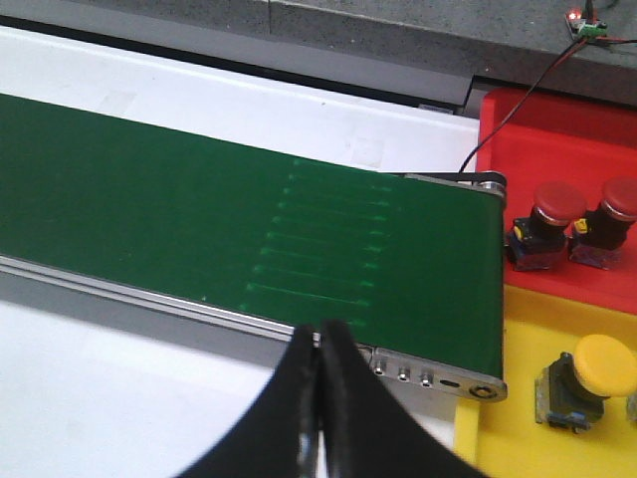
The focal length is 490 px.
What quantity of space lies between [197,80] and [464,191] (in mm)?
345

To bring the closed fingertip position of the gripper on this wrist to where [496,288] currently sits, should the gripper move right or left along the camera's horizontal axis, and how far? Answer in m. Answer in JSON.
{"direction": "right", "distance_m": 0.117}

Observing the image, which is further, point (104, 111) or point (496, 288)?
point (104, 111)

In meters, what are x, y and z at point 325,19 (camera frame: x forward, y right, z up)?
(0.494, 0.011, 0.209)

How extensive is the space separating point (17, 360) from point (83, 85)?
0.33 meters

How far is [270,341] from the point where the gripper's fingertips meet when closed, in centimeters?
23.9

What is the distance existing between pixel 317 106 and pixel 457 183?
0.22 metres

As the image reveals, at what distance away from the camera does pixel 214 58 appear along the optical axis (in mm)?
582

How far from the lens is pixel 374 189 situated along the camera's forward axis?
1.228 feet

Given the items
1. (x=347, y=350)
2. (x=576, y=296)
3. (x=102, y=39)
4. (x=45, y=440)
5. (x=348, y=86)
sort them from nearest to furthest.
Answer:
(x=347, y=350) < (x=45, y=440) < (x=576, y=296) < (x=348, y=86) < (x=102, y=39)

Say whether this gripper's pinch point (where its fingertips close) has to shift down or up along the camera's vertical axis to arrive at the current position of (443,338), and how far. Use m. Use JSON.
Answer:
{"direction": "down", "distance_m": 0.036}

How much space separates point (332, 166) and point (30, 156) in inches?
9.23

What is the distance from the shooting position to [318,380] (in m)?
0.09

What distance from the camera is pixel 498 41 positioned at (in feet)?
1.54

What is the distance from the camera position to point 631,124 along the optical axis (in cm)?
50.3

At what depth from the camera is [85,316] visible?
1.226 ft

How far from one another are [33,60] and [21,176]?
28.3 cm

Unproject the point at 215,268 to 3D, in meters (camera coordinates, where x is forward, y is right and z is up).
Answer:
(0.325, -0.066, -0.027)

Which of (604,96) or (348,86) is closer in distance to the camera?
(604,96)

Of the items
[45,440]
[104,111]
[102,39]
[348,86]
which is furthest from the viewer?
[102,39]

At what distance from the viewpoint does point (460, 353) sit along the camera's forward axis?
0.30m

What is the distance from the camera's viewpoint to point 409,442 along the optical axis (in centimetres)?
6.8

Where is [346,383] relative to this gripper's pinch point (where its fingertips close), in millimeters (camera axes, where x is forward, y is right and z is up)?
(-31, 2, 5)

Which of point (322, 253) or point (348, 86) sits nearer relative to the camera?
point (322, 253)

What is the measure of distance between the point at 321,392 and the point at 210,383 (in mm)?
278

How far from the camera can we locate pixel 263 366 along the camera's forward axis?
14.00 inches

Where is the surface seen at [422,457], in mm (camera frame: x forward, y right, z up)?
(64, 14, -30)
